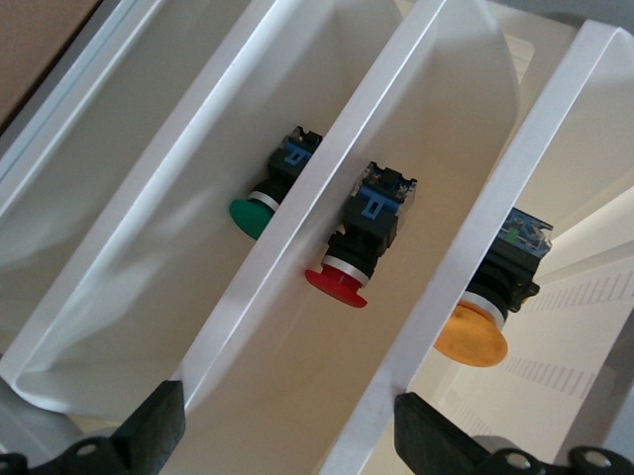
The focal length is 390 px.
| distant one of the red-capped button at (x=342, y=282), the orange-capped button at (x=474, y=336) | red-capped button |
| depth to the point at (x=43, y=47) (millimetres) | 191 |
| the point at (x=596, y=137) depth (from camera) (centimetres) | 20.0 |
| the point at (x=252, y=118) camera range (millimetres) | 212 |
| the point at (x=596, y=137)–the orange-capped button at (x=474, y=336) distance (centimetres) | 13.1 |
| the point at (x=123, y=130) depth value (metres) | 0.217 |
